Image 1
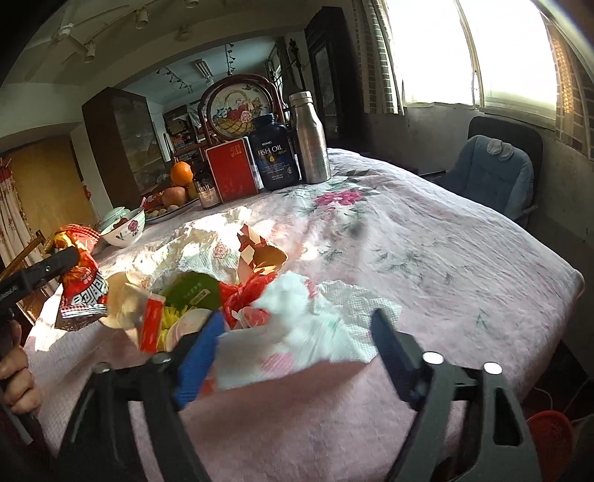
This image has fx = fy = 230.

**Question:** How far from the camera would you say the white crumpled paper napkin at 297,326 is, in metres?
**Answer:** 0.12 metres

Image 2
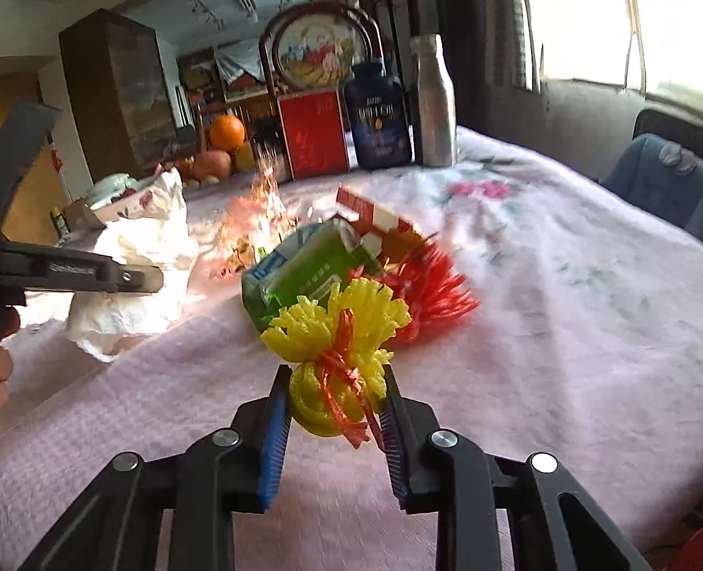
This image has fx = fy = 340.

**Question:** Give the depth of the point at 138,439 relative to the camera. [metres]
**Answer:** 0.14 metres

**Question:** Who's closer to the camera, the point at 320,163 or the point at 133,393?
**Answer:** The point at 133,393

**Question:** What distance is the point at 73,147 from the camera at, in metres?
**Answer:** 1.72 metres

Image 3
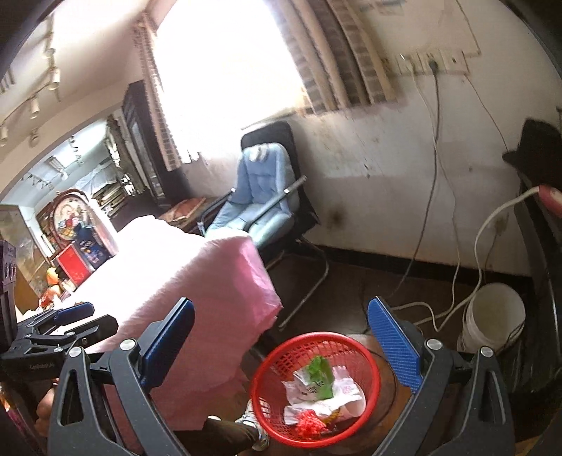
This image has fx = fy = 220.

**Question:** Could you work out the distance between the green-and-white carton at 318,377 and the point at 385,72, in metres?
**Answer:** 0.82 metres

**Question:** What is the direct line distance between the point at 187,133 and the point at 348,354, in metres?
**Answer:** 1.60 metres

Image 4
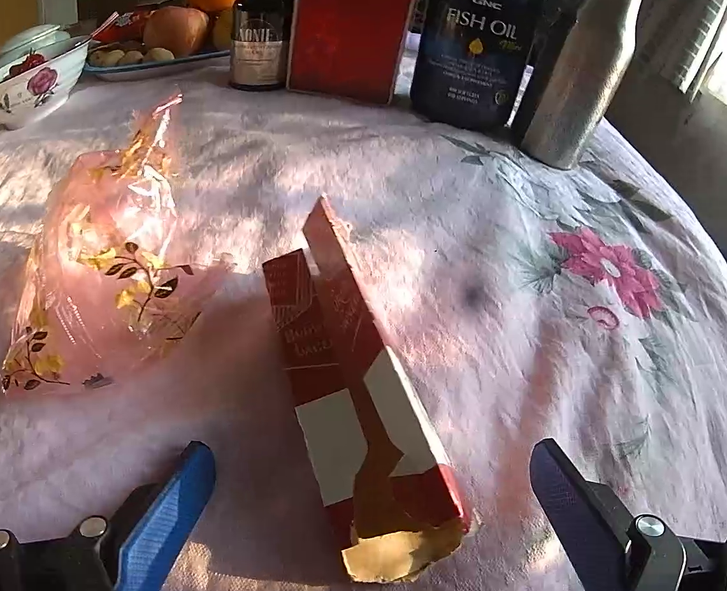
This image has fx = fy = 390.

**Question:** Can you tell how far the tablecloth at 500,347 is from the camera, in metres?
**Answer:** 0.15 metres

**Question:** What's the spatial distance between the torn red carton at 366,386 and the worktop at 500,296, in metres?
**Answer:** 0.09 metres

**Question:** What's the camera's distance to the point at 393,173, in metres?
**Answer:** 0.23 metres

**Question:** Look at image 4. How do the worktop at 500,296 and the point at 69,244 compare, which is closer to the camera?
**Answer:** The point at 69,244

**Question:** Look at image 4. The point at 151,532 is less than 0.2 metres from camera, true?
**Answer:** Yes

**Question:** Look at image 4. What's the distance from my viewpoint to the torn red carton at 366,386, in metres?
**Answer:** 0.11 metres

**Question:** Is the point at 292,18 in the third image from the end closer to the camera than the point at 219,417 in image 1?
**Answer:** No

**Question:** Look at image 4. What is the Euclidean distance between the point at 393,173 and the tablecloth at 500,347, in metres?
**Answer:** 0.13 metres

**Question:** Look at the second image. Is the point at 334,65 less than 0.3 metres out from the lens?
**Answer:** No

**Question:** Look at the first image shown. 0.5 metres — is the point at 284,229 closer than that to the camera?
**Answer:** Yes

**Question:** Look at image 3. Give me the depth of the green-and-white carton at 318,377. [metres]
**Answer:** 0.32 metres

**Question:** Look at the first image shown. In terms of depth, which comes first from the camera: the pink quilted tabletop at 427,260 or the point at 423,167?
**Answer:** The pink quilted tabletop at 427,260

